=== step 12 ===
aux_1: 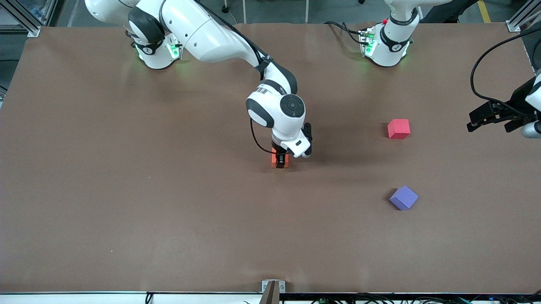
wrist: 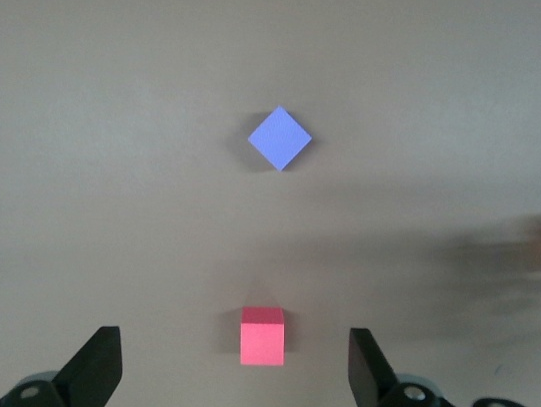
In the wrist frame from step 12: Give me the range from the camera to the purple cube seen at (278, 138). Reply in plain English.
The depth is 504 millimetres.
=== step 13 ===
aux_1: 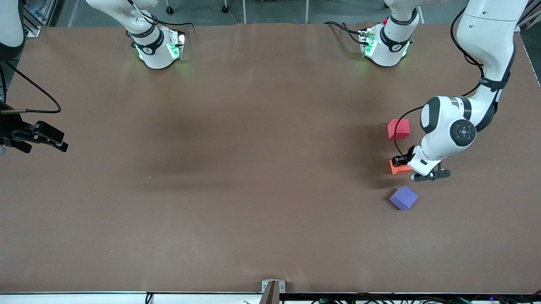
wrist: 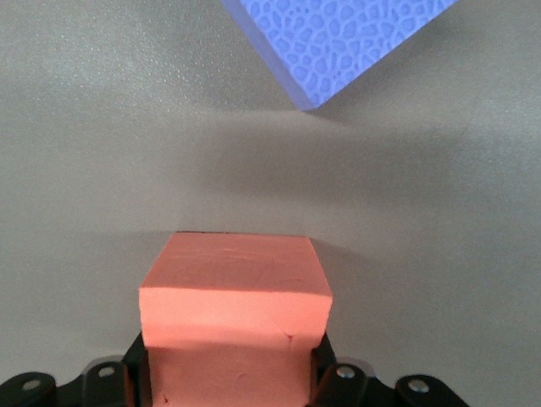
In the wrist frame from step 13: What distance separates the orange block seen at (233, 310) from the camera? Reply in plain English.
About 126 millimetres from the camera.
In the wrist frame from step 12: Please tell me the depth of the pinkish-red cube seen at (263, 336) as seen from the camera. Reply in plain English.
535 millimetres, roughly.
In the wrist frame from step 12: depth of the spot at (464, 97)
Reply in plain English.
About 565 millimetres.
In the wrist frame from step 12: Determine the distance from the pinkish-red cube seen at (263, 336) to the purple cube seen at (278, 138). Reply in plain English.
My estimate is 269 millimetres.
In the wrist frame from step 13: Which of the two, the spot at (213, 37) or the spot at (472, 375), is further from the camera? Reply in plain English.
The spot at (472, 375) sits farther back.
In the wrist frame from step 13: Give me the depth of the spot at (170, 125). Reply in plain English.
Around 164 millimetres.
